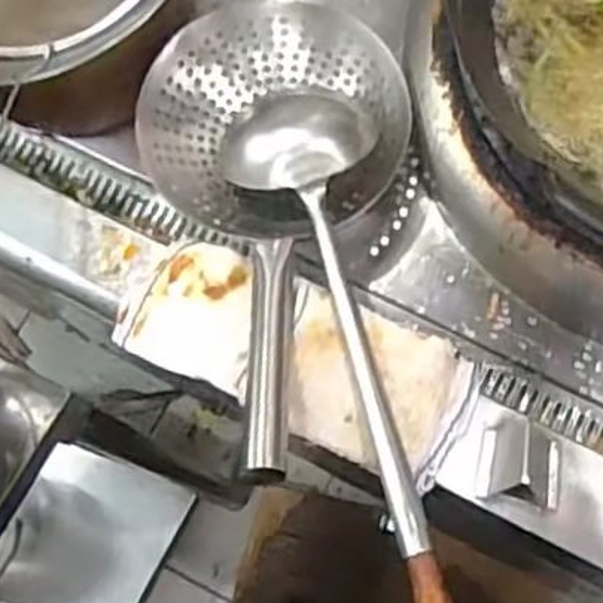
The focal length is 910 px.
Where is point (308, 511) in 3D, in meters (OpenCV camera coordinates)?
(0.018, 0.324, 1.461)

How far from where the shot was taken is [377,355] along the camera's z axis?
704mm

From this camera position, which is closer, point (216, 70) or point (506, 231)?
point (506, 231)

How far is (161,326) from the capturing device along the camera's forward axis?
75.9cm

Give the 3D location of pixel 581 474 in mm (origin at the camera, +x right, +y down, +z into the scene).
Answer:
(215, 131, 687)

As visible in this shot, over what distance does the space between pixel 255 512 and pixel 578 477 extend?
842 millimetres

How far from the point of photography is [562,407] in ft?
2.494

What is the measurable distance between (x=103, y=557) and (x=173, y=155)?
657mm

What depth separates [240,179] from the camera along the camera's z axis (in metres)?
0.771

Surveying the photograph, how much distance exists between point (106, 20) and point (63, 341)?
0.916m

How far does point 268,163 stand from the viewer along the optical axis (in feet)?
2.521

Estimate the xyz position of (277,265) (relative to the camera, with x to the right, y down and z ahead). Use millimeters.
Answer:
(-17, -30, 730)

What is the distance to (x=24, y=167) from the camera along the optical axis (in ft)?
2.931

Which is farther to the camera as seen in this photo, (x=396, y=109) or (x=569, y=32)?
(x=396, y=109)

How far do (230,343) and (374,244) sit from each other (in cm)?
16.5

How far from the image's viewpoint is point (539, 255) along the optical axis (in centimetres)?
72.9

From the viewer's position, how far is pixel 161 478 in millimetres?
1251

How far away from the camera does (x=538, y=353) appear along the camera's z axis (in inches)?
30.72

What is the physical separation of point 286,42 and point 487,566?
0.871m

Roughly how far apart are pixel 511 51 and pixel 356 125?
0.517 ft
